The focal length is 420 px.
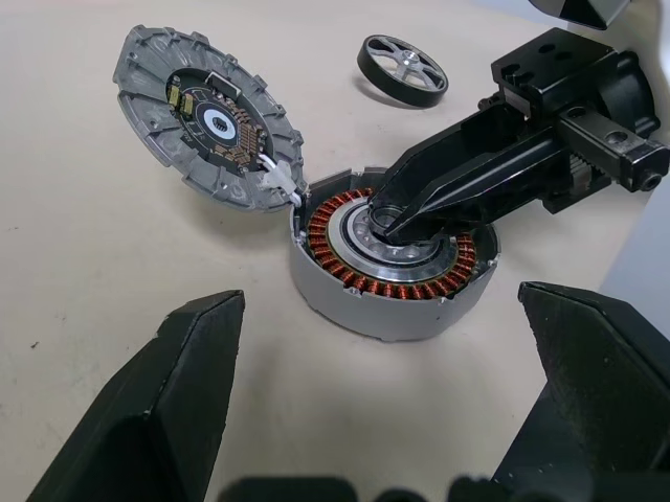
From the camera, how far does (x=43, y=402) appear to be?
0.428ft

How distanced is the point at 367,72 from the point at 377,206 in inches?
7.37

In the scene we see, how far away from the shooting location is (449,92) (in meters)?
0.351

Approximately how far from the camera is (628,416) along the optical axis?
6.6 centimetres

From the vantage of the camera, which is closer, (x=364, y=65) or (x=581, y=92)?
(x=581, y=92)

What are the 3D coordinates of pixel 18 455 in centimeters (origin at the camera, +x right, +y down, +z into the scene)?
(-9.3, 5.9, 12.0)

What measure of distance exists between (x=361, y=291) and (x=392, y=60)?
277mm

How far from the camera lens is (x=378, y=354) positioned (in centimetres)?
15.9

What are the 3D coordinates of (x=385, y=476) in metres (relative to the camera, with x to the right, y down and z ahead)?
(0.015, 0.070, 0.128)

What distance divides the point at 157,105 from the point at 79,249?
0.251 ft

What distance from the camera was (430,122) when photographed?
309 millimetres

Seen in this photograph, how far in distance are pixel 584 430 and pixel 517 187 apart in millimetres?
94

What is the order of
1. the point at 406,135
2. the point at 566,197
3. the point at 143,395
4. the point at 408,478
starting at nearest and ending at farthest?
1. the point at 143,395
2. the point at 408,478
3. the point at 566,197
4. the point at 406,135

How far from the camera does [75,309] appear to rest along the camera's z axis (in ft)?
0.509

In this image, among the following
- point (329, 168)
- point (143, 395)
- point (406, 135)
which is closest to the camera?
point (143, 395)

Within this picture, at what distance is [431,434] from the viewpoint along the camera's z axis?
5.49 inches

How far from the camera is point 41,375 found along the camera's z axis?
136mm

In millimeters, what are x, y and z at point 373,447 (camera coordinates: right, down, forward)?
(12, 63, 134)

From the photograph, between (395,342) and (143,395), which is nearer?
(143,395)

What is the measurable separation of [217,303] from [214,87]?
0.419 feet

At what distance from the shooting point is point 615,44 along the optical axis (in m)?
0.141

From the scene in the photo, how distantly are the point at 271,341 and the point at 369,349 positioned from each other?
37 mm
